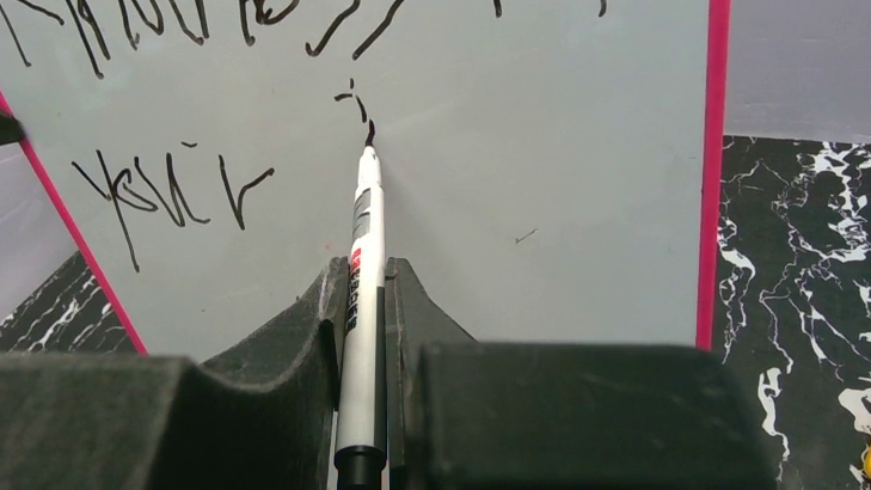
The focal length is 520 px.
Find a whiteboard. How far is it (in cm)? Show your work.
Location: (191, 44)
Opposite edges: (28, 137), (704, 137)
Span in pixels = 704 - 28 = 676 px
True span ≈ 28.8 cm
Depth = focal length · true span / span in pixels = 520 · 28.8 / 676 = 22.2 cm
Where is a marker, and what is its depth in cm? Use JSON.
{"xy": [361, 445], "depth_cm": 8.8}
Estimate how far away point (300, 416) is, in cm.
6.6
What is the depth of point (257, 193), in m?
0.230
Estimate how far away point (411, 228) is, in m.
0.221
